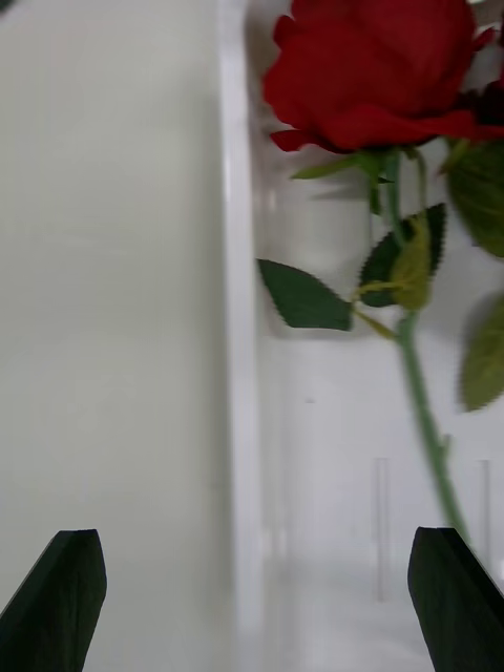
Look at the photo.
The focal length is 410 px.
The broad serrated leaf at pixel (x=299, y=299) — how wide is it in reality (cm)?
2.7cm
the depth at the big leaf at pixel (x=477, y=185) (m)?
0.186m
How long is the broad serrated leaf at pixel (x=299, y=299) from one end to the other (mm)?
44mm
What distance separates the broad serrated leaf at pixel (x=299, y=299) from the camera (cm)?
20.4cm
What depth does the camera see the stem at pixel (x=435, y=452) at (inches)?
8.0in
